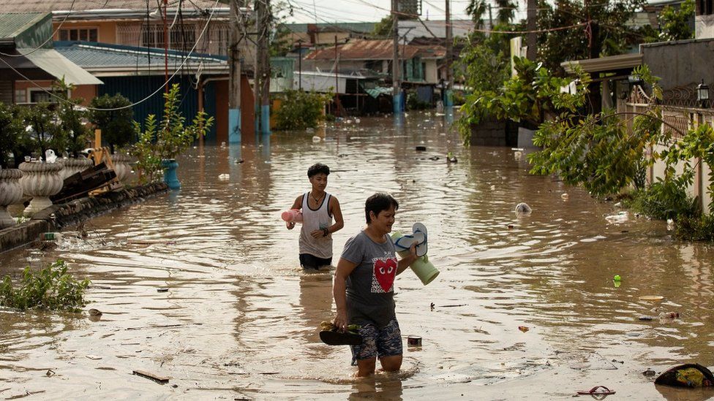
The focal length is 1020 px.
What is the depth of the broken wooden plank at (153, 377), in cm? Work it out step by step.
Endpoints: (131, 372), (169, 381)
Physical size ≈ 26.9 cm
Apparent size = √((169 - 131)² + (381 - 372)²) = 39 px
Depth = focal length × physical size / apparent size = 1020 × 26.9 / 39 = 703.5 cm
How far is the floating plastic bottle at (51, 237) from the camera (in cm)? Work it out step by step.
Endpoints: (41, 236), (61, 236)
Physical size ≈ 28.1 cm
Apparent size = 61 - 41 = 20 px
Depth = focal length × physical size / apparent size = 1020 × 28.1 / 20 = 1433.1 cm
